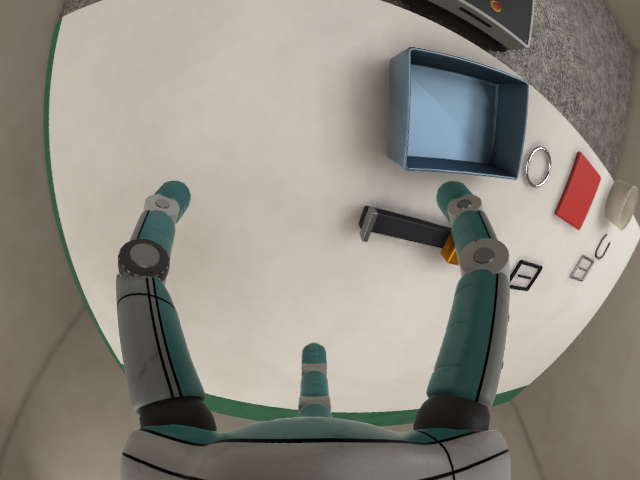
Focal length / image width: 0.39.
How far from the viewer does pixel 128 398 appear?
3.282ft

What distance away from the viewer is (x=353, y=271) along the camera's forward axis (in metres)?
0.292

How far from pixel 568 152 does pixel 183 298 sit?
1.972ft

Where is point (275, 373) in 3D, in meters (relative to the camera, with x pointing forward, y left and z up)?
(0.410, 0.083, -0.249)

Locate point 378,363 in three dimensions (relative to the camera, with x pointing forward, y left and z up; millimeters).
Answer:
(400, -106, -223)

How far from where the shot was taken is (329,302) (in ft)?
1.040

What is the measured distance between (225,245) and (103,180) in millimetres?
189

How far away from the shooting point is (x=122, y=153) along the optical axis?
0.679 feet

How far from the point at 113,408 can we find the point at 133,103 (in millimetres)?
1767

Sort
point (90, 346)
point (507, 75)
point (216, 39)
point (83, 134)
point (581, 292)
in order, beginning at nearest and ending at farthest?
point (507, 75) < point (216, 39) < point (83, 134) < point (581, 292) < point (90, 346)

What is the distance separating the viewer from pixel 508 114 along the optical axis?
0.176 meters

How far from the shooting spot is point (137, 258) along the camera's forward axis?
61mm

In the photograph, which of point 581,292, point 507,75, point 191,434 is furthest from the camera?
point 581,292

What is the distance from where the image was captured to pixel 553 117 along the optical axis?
188 mm

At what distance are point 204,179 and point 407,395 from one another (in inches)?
23.97

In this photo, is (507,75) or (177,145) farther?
(177,145)

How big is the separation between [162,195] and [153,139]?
176mm

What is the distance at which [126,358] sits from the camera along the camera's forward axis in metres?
0.042

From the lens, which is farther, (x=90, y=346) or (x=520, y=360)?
(x=90, y=346)

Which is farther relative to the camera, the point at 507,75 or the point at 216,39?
the point at 216,39

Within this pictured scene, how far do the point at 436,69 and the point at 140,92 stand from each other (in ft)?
0.978

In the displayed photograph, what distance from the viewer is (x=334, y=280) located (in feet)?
0.979

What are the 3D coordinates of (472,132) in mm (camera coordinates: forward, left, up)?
(207, -159, 112)
